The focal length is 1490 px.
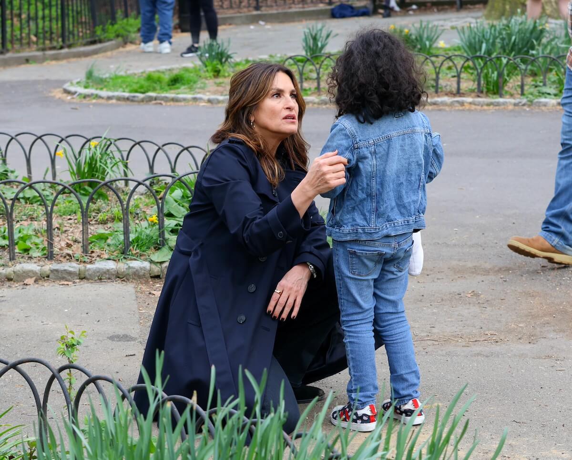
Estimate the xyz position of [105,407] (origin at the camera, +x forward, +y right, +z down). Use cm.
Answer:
(390, -47, 47)

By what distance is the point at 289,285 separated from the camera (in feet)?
19.3

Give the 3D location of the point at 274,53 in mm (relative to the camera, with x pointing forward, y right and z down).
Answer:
(26122, -205, -3105)

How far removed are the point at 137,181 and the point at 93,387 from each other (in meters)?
2.93

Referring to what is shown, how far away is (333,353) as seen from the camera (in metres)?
6.39

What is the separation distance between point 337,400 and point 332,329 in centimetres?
38

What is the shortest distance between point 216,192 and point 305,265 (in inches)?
19.9

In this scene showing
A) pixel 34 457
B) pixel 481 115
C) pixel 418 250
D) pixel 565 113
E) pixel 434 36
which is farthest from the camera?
pixel 434 36

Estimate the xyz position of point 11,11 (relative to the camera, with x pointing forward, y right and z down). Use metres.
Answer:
(26.28, -4.85, -3.86)

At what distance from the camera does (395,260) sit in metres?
5.89

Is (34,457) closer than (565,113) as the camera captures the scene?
Yes

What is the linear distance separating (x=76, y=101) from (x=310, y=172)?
1531 cm

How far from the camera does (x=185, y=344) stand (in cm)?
577

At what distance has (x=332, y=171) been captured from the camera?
5313mm

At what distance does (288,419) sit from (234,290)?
21.9 inches

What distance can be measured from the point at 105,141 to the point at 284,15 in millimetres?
25084

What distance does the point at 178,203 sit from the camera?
10.5 m

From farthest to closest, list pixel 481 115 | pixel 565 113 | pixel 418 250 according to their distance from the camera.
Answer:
pixel 481 115, pixel 565 113, pixel 418 250

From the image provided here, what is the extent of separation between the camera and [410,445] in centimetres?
387

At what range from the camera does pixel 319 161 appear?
17.4ft

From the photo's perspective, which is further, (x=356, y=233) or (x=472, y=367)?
(x=472, y=367)

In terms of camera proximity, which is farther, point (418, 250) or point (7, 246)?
point (7, 246)

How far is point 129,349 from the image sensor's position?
7593 millimetres
